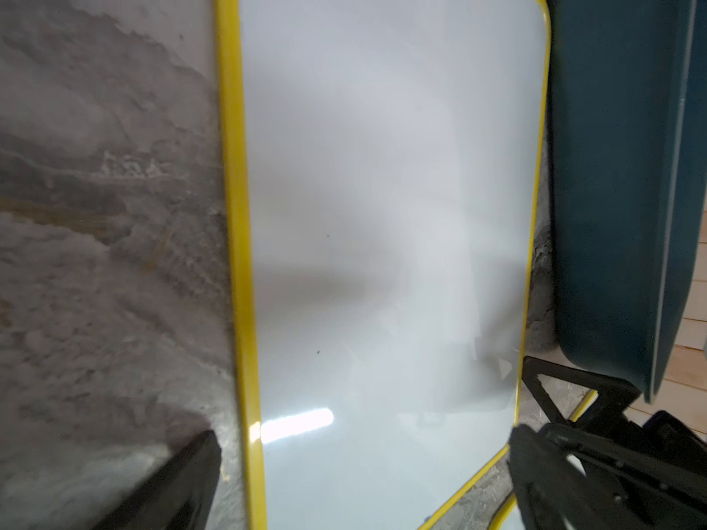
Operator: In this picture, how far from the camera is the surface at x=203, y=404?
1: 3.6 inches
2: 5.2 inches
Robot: 1
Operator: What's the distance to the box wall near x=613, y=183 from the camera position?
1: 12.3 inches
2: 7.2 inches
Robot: 2
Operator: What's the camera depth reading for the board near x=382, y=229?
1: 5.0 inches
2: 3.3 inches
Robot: 1
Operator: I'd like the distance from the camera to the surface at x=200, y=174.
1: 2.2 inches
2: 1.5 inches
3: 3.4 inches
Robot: 3
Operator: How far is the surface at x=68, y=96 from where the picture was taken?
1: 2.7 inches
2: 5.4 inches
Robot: 1
